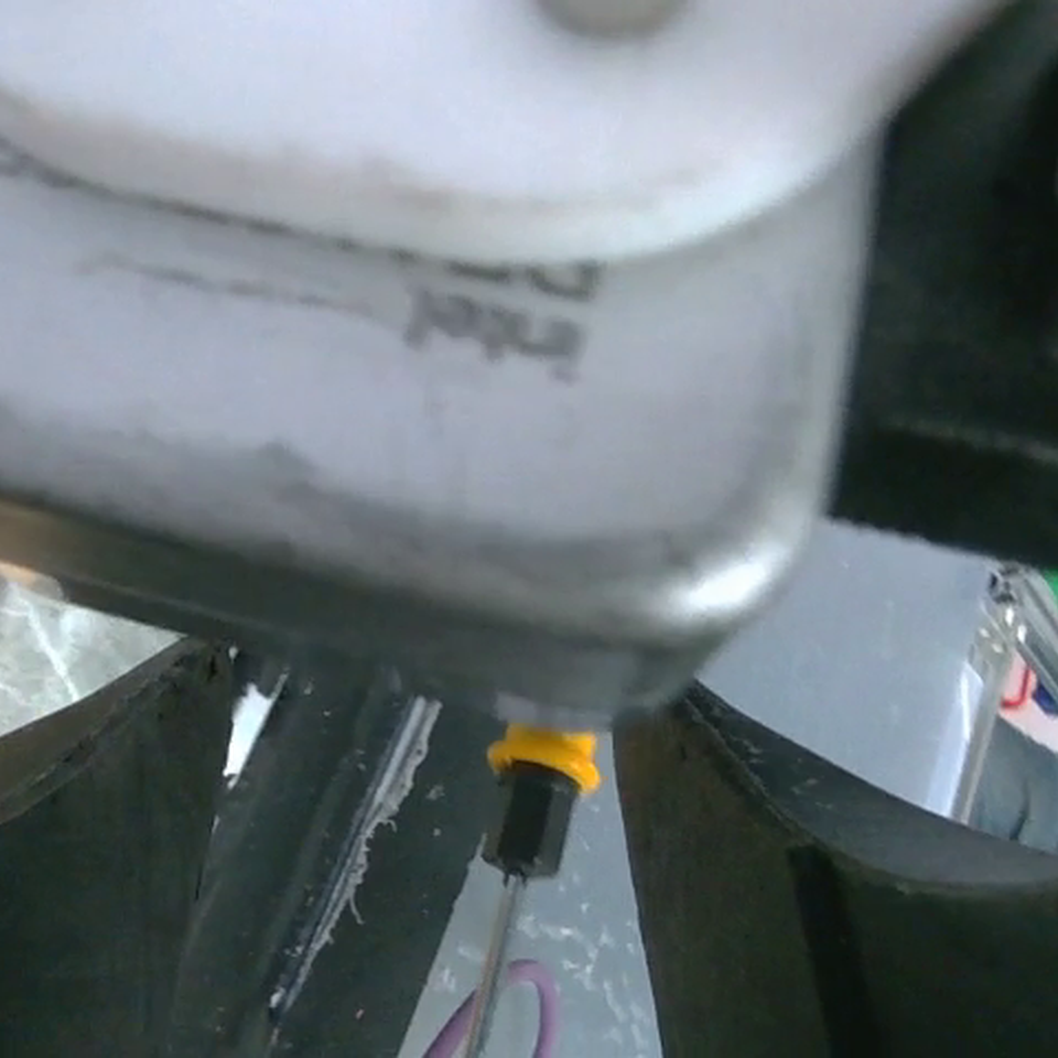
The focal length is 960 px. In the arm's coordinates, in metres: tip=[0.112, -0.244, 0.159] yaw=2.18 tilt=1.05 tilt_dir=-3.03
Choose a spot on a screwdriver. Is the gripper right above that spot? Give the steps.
Screwdriver: pixel (534, 805)
Spot straight below the gripper: (102, 588)
Offset right in the image ≈ 0.018 m
Offset up in the image ≈ -0.026 m
Image right, in the arm's axes = (cos(yaw), sin(yaw)) = (cos(2.18), sin(2.18)) = (-0.572, 0.820)
Image up, in the arm's axes = (-sin(yaw), cos(yaw)) = (-0.820, -0.572)
Move = offset right · image right + offset up · image up = 0.018 · (-0.572, 0.820) + (-0.026) · (-0.820, -0.572) = (0.011, 0.030) m
Goal = tip + move = (0.112, -0.244) + (0.011, 0.030) = (0.123, -0.214) m
Length of the move = √(0.011² + 0.030²) = 0.032 m
Lined up (within 0.02 m)? 0.032 ≥ 0.02, so no
